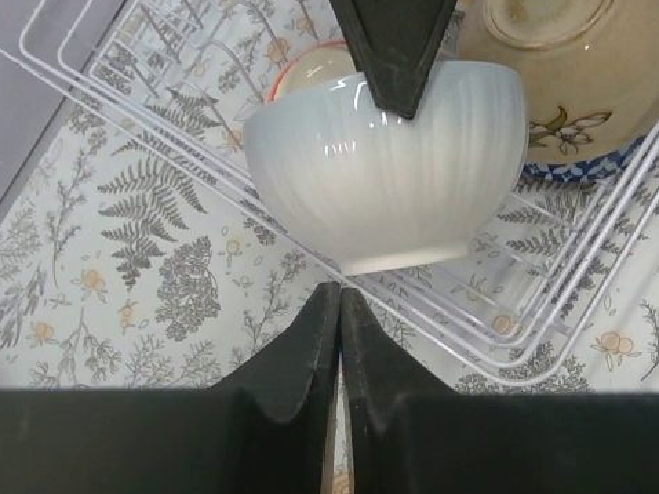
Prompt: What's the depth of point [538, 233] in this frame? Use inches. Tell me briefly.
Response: The distance between the lens and point [538, 233] is 12.6 in.

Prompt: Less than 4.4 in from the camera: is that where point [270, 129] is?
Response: no

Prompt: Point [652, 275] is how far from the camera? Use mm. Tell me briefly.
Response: The z-distance from the camera to point [652, 275] is 297 mm.

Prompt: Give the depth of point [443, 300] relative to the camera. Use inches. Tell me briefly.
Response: In camera coordinates, point [443, 300] has a depth of 13.0 in.

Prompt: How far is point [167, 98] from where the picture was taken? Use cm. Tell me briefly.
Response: The z-distance from the camera to point [167, 98] is 42.2 cm.

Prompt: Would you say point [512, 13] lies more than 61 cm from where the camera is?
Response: no

